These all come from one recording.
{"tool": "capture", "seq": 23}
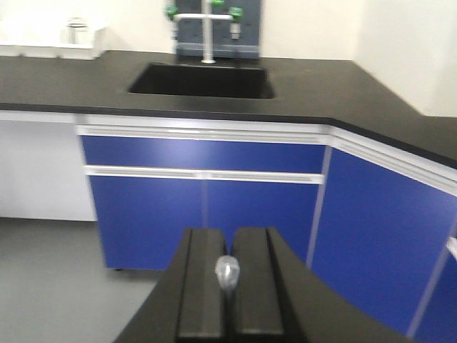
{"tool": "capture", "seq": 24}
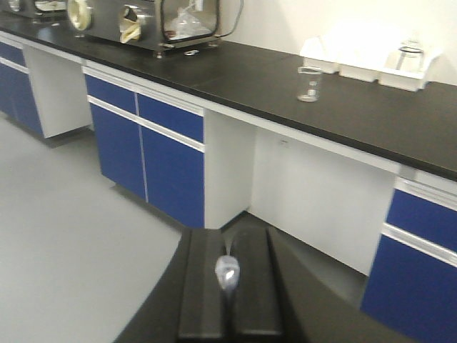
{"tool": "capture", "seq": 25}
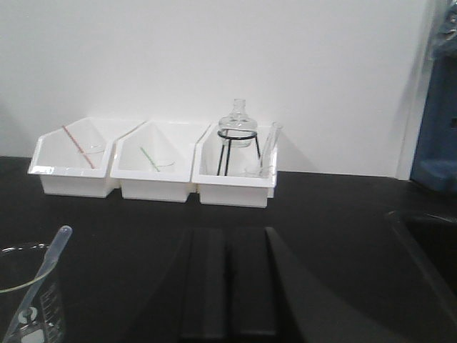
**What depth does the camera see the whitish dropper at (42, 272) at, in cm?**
32.9

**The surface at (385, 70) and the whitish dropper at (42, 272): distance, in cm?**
72.9

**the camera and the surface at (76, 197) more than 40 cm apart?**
Yes.

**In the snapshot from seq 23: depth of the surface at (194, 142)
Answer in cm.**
109.4

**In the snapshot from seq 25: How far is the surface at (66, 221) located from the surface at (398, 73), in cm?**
72.1

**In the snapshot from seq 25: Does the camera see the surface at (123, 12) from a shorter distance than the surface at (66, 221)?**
No.

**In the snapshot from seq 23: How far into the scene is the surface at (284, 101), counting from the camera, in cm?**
113.8

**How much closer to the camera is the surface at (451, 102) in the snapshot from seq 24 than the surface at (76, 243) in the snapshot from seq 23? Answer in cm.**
39.4

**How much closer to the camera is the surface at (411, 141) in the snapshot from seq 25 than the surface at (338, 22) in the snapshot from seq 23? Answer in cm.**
79.8

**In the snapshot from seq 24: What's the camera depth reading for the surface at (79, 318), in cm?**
125.7

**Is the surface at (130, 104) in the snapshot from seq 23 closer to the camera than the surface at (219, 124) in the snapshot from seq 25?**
No.

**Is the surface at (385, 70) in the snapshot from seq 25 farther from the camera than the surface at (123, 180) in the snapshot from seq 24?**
No.

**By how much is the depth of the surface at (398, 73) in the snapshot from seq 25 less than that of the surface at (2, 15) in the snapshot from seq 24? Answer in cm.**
164.8

